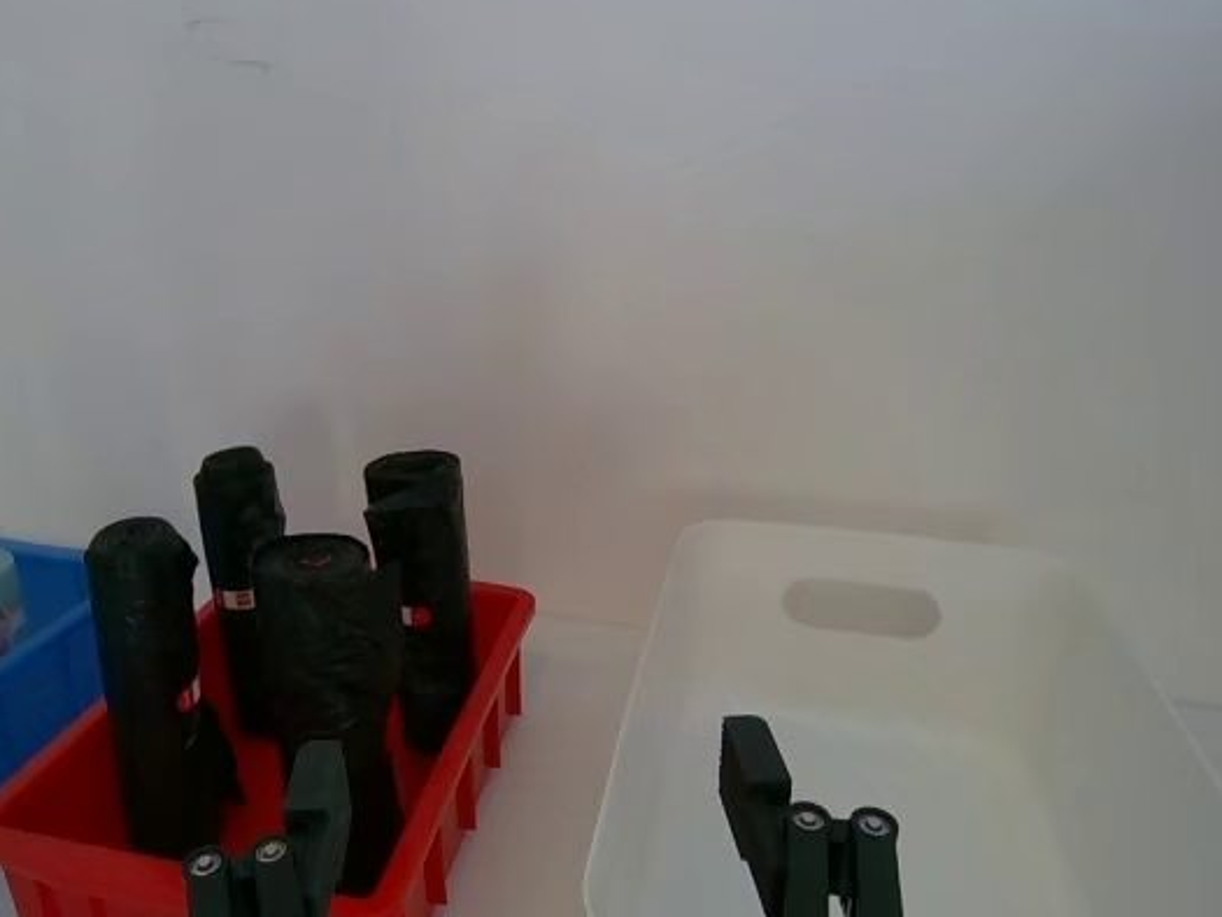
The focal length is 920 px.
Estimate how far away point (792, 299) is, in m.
0.509
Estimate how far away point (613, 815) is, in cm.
31.0
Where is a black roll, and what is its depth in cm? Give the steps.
Pixel: (178, 766)
Edges: (105, 695), (197, 680)
Size in pixels = sqrt((197 - 105)^2 + (695 - 680)^2) = 93 px
Actual size: about 3.7 cm
Depth = focal length * actual size / size in pixels = 920 * 3.7 / 93 = 36.6 cm
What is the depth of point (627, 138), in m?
0.502
